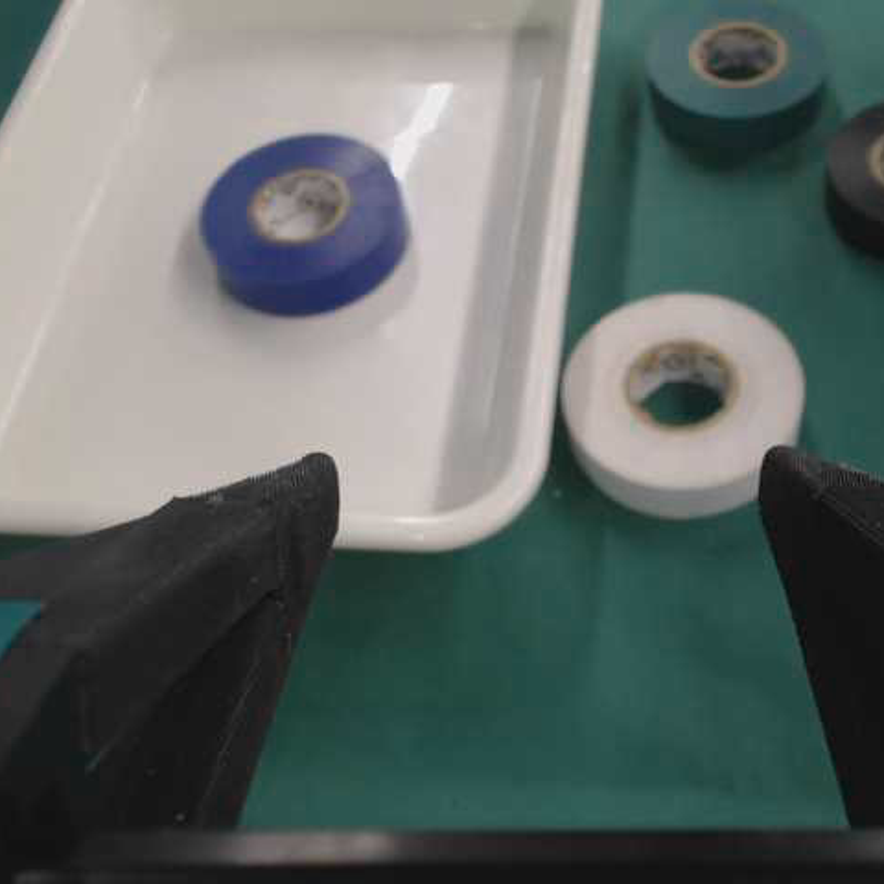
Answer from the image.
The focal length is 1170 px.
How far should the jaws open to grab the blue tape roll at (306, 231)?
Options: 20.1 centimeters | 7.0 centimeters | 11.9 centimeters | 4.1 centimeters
7.0 centimeters
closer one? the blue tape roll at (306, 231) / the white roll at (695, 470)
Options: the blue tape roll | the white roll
the white roll
